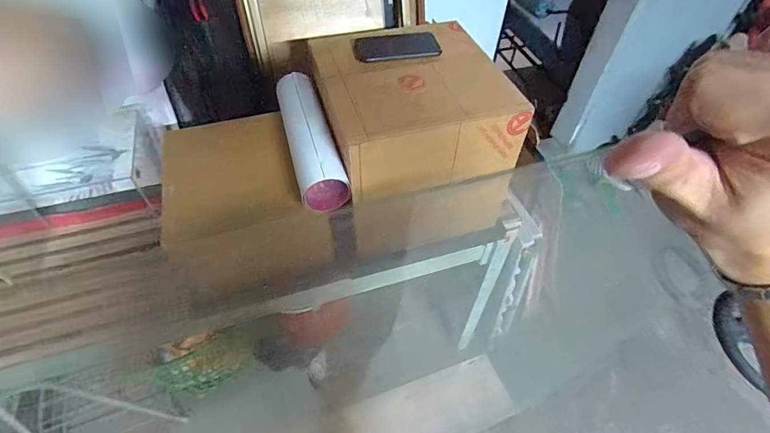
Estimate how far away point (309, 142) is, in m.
0.688
